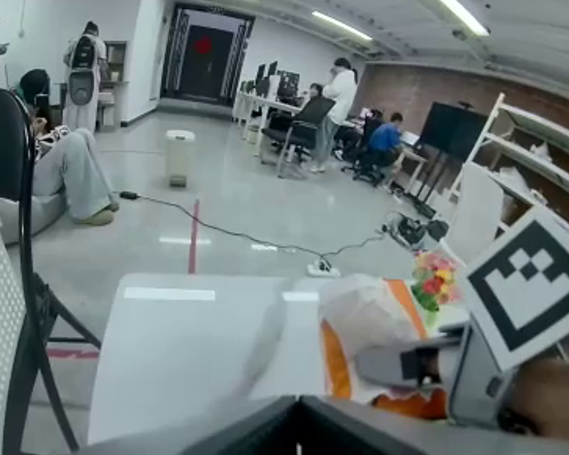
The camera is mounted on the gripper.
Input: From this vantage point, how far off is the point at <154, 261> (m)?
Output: 1.072m, roughly.
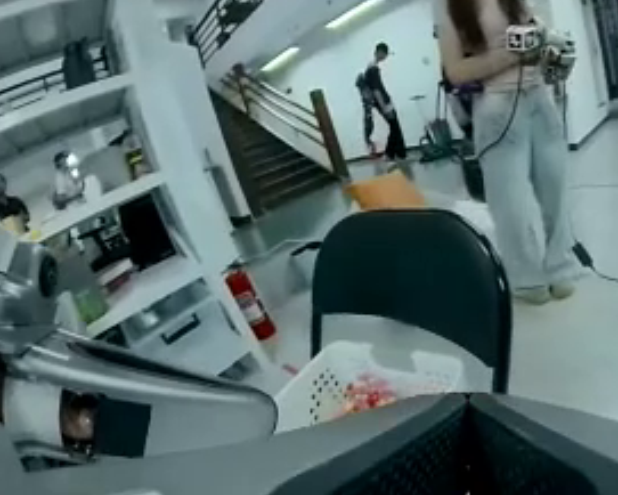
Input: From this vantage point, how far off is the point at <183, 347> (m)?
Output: 1.573m, roughly.
